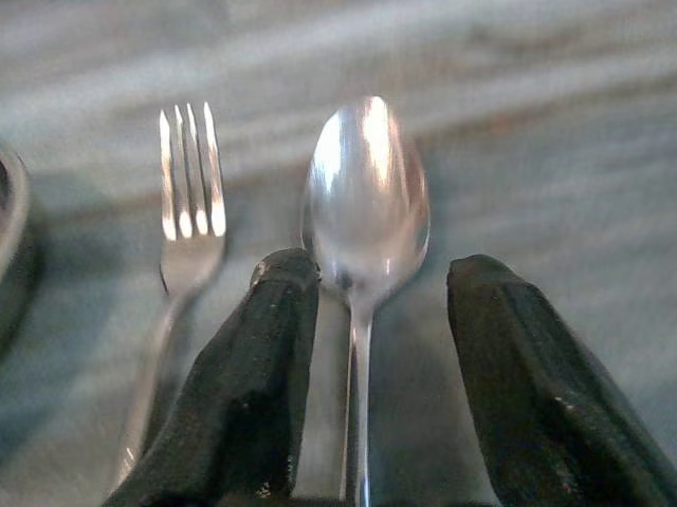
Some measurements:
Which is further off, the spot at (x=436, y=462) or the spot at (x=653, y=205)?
spot at (x=653, y=205)
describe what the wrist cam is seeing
A spoon lies between two dark gripper fingers, with a fork to its left, both on a greyish streaked surface. Part of a rounded object is cut off at the left edge. The image is a bit soft and grainy.
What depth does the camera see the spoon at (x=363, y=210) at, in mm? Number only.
130
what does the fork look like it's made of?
Shiny metal, likely stainless steel.
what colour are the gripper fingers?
They're black or very dark grey.
